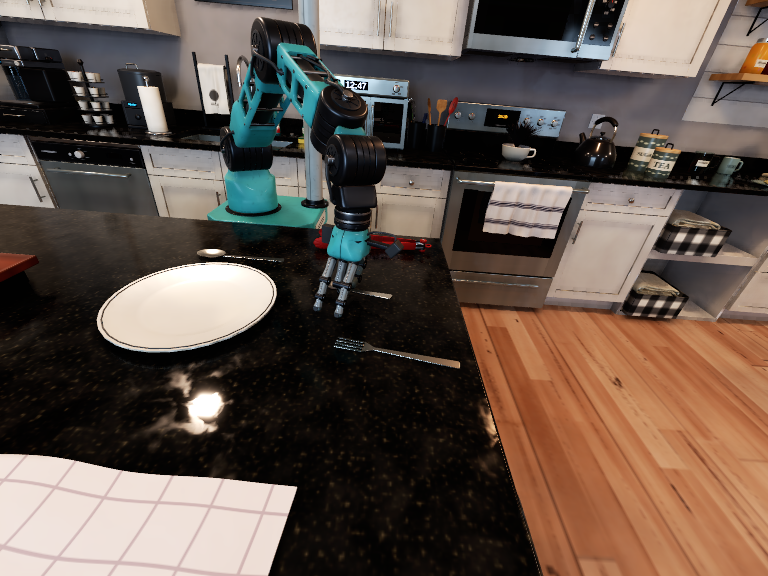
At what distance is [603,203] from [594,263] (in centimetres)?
39.3

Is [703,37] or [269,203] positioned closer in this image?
[269,203]

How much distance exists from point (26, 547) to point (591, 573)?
1402 millimetres

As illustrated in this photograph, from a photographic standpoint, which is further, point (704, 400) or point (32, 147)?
point (32, 147)

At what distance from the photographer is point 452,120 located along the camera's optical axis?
7.218 ft

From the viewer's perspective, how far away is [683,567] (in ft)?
3.57

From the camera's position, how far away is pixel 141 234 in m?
0.80

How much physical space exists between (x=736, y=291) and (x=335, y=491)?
308.2cm

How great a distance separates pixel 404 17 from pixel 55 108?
2.11m

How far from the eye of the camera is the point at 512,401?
162.7 cm

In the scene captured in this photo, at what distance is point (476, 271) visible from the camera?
2174mm

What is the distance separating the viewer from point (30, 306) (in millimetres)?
539

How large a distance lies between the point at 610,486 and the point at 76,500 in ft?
5.34

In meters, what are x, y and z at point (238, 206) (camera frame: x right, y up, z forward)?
(-0.420, 0.235, 0.972)

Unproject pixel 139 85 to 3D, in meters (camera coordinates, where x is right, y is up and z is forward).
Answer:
(-1.412, 1.169, 1.947)

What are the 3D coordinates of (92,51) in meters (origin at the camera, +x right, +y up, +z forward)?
(-1.857, 1.507, 2.148)

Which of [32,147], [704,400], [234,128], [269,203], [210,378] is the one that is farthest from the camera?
[32,147]

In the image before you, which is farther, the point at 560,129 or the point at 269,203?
the point at 560,129

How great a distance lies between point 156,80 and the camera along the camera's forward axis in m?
2.00

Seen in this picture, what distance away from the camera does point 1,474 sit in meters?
0.32

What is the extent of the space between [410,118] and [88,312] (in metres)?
2.06

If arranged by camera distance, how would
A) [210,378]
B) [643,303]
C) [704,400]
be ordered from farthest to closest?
[643,303] > [704,400] > [210,378]

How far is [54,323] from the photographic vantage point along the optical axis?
0.51 metres
